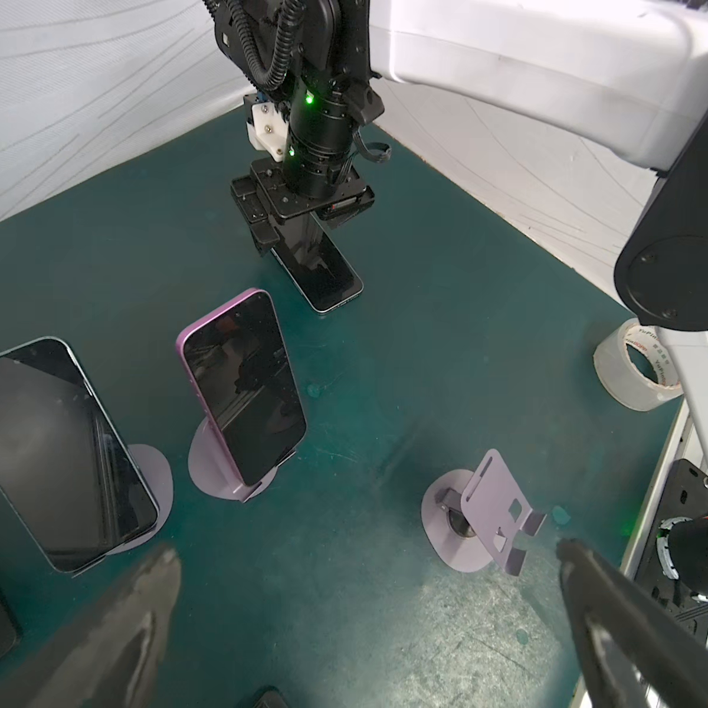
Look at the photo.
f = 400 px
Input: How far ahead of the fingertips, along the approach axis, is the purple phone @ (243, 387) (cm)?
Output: 18.0
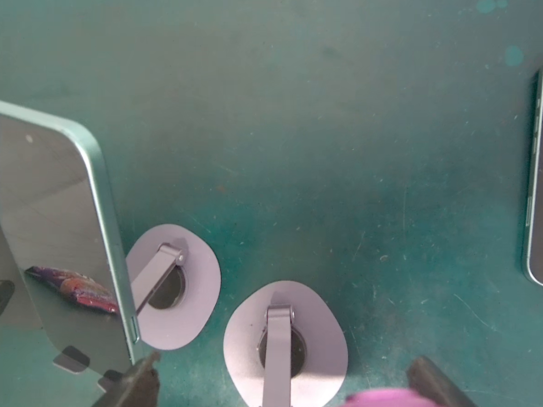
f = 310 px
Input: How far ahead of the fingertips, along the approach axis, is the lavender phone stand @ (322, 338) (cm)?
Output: 8.6
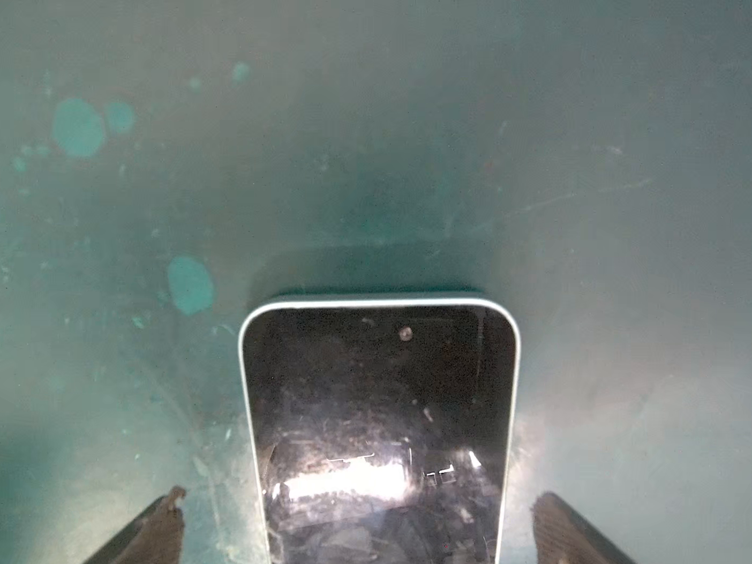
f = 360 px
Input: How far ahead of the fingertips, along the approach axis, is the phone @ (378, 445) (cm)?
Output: 1.1
